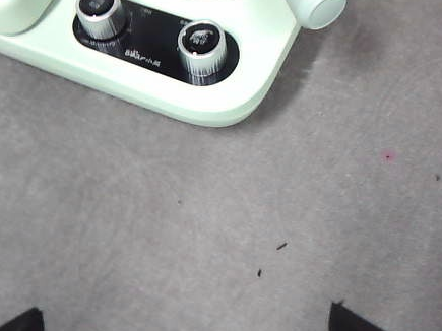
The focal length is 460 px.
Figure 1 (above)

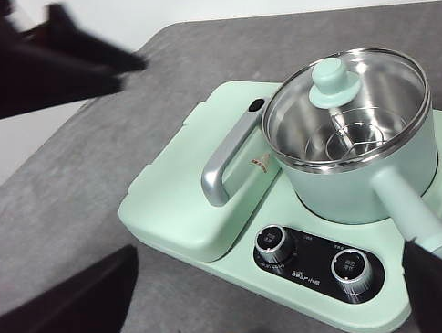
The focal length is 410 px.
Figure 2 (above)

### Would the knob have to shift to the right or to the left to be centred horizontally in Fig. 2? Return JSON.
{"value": "left"}

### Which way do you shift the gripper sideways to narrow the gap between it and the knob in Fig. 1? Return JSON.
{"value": "left"}

